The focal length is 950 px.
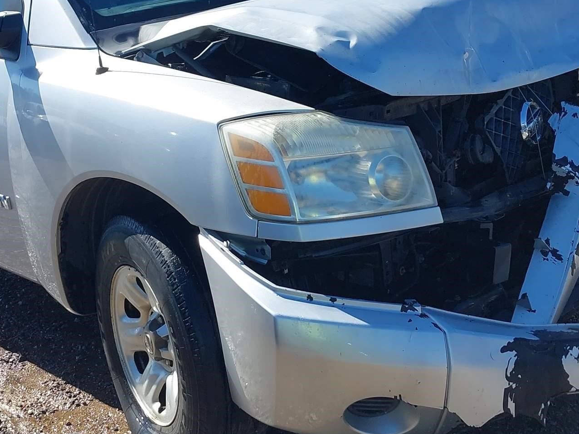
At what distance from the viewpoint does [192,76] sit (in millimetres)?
2907

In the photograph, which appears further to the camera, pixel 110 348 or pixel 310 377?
pixel 110 348

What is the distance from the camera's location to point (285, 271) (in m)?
2.68

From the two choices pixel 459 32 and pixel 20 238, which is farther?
pixel 20 238

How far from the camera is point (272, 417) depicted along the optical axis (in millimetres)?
2676

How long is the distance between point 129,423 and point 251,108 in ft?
4.25

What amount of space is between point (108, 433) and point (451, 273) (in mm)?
1411

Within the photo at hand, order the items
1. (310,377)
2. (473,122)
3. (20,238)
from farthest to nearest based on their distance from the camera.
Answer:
1. (20,238)
2. (473,122)
3. (310,377)

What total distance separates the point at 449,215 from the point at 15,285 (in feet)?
9.76

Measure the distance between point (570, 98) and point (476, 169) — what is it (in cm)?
63

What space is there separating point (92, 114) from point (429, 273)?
3.88 feet

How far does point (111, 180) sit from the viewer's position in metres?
3.17

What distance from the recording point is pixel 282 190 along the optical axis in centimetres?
255

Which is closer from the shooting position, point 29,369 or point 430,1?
point 430,1

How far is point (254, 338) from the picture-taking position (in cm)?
258

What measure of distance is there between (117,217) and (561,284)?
1.40 metres

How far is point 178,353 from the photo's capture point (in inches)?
112

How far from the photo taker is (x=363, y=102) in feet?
9.50

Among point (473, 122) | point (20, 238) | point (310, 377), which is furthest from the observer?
point (20, 238)

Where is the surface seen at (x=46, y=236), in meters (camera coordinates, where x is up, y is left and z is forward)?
(-0.07, 0.88, 3.41)

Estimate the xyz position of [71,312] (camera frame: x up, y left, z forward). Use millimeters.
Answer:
(-386, 883, 3835)

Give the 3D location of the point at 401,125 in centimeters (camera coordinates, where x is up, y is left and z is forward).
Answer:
(26, -32, 275)

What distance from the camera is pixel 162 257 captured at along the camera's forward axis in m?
2.86
